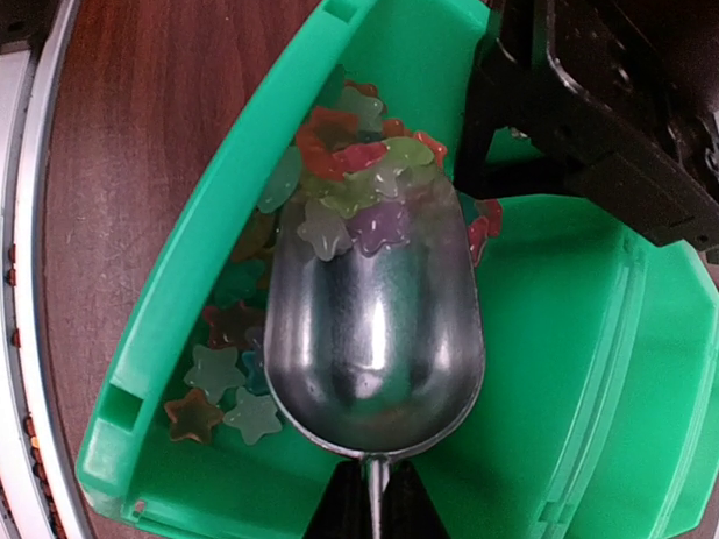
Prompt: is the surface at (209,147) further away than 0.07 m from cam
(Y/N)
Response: Y

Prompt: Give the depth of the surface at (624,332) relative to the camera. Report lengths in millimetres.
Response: 106

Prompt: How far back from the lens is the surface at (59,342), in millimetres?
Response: 138

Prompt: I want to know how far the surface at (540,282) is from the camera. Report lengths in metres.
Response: 0.134

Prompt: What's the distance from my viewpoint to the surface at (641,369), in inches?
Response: 7.3

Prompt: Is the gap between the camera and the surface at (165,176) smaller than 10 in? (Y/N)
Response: Y

